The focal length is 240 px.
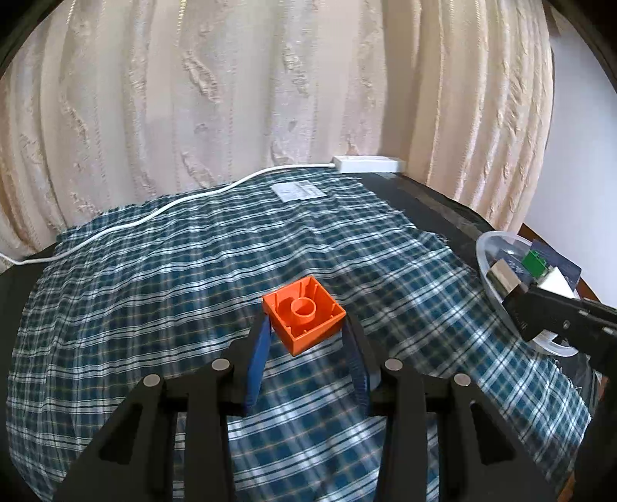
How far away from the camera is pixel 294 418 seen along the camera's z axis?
0.452 ft

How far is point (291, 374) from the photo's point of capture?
16.5 cm

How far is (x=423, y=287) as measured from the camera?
23.0 cm

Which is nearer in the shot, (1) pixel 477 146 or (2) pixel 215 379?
(2) pixel 215 379

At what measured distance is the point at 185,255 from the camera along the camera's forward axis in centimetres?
26.7

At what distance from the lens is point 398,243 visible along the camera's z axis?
0.294 meters

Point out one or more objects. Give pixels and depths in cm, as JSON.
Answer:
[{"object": "white power strip", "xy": [368, 164], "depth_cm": 49.5}, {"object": "bowl", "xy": [489, 289], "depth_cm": 19.9}, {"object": "orange toy brick", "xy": [303, 314], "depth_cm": 12.1}, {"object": "plaid cloth", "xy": [154, 301], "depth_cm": 20.9}, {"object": "white label", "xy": [297, 191], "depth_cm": 40.5}]

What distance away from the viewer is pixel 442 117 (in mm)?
445

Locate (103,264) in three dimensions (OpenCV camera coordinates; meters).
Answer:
(-0.287, 0.009, 0.249)

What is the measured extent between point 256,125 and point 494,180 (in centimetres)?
90.9

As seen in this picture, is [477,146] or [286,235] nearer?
[286,235]

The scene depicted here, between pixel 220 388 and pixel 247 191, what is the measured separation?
1.274 ft

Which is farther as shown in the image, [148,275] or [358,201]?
[358,201]

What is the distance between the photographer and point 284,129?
15.76 inches

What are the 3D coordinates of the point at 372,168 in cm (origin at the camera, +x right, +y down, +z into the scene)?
(15.7, -20.7, 50.1)

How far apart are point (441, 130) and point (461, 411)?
637 mm

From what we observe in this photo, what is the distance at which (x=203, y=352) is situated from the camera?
17.5 centimetres

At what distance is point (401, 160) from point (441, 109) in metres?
0.187
